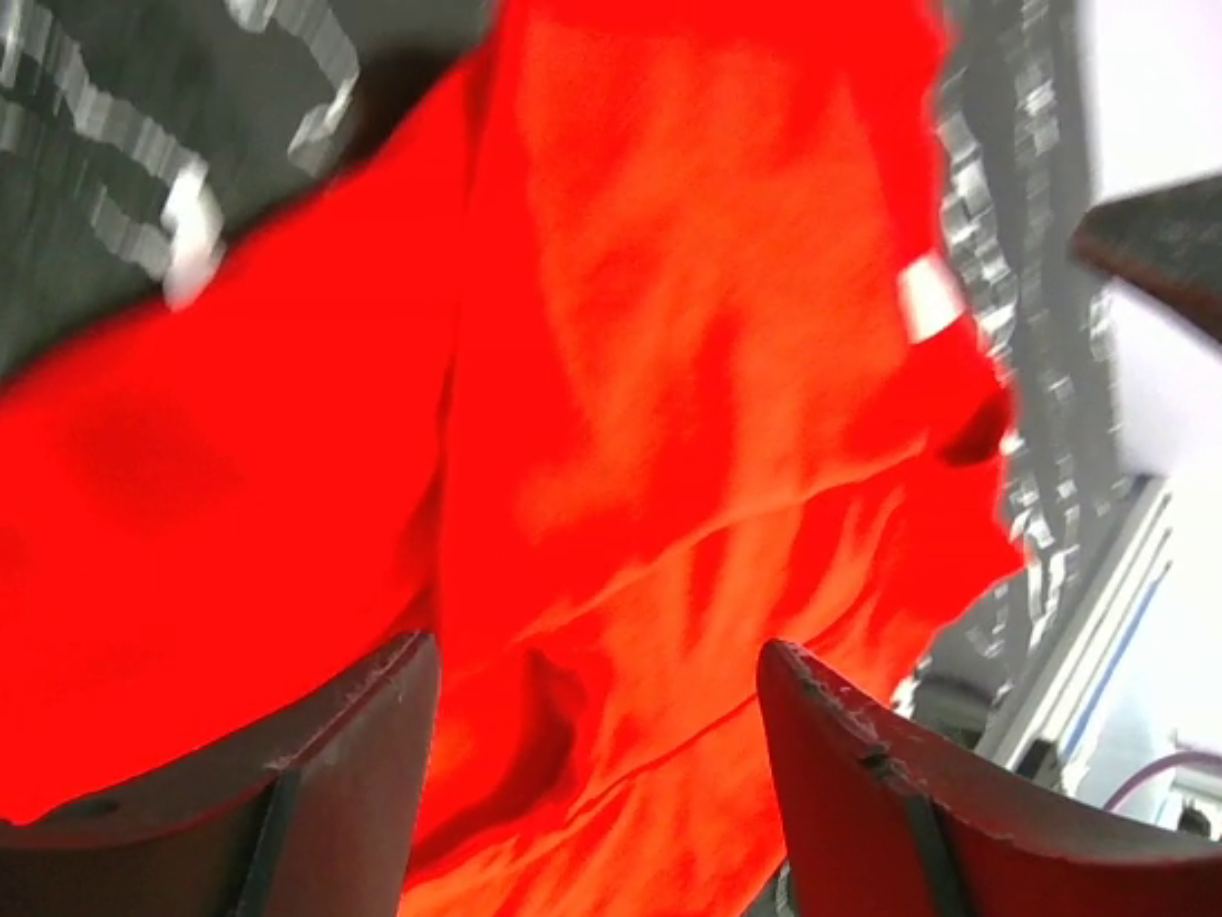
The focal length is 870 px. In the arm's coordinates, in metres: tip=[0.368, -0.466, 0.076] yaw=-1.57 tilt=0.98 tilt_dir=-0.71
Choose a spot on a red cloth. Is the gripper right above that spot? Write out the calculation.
Red cloth: pixel (567, 396)
Spot straight below the gripper: (458, 609)
Error right in the image ≈ 0.028 m
Error up in the image ≈ 0.043 m
Image right, in the arm's axes = (cos(yaw), sin(yaw)) = (cos(-1.57), sin(-1.57)) = (0.001, -1.000)
Image up, in the arm's axes = (-sin(yaw), cos(yaw)) = (1.000, 0.001)
Move = error right · image right + error up · image up = 0.028 · (0.001, -1.000) + 0.043 · (1.000, 0.001) = (0.043, -0.028) m
Goal = tip + move = (0.368, -0.466) + (0.043, -0.028) = (0.411, -0.494) m
Distance to move = √(0.043² + (-0.028)²) = 0.051 m
Lined up (within 0.02 m)? 0.051 ≥ 0.02, so no
